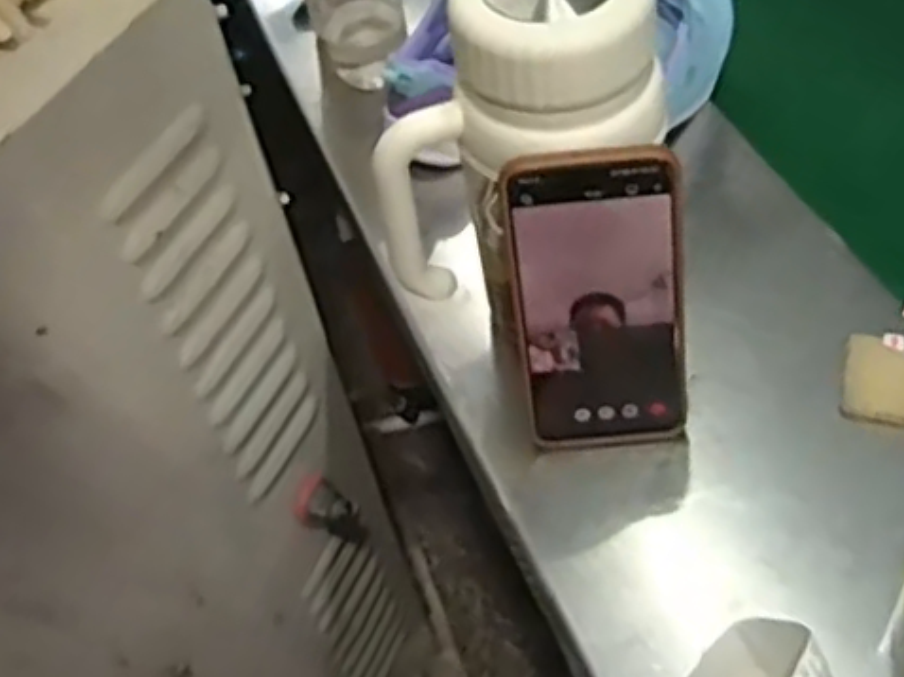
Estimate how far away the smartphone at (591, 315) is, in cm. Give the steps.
Opposite edges: (584, 152), (593, 445)
Physical size across the line of sight: about 13.5 cm
Apparent size = sqrt((593 - 584)^2 + (445 - 152)^2) = 293 px
Focal length: about 1080 px
Depth = focal length * physical size / apparent size = 1080 * 13.5 / 293 = 49.8 cm
